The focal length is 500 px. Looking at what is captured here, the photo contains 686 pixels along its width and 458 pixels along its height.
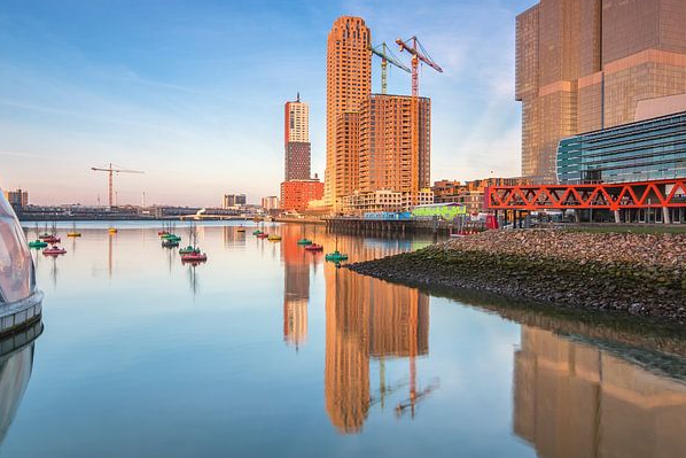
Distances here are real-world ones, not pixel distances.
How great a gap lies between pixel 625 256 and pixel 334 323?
64.6ft

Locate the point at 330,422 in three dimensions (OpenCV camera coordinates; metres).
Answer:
(-0.32, 4.97, 12.95)

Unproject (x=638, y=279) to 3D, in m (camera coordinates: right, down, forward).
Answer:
(16.16, 2.77, 27.98)

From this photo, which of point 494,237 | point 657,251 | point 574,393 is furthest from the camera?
point 494,237

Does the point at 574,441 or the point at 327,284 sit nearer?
the point at 574,441

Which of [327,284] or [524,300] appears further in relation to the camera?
[327,284]

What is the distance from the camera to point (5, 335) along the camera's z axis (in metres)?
18.6

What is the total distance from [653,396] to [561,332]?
25.9 ft

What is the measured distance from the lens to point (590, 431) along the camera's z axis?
40.1 feet

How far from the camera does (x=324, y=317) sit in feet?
89.6

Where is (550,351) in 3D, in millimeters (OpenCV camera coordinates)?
(7838, 4658, 19327)

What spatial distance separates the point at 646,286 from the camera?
2682 cm

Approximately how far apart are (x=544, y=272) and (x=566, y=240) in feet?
26.1

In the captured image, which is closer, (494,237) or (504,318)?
(504,318)

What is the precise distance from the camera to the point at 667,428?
12.2 metres

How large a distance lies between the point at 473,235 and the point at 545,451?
42026 mm

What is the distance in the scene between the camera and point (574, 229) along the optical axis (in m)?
45.2

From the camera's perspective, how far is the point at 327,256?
58350 mm

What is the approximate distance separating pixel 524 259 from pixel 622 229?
10.1 metres

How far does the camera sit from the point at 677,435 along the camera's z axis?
11823 mm

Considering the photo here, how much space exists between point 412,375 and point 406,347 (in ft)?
12.8

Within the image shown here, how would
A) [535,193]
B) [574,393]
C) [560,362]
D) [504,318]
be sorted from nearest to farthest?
[574,393] → [560,362] → [504,318] → [535,193]

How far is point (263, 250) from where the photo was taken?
7967 centimetres
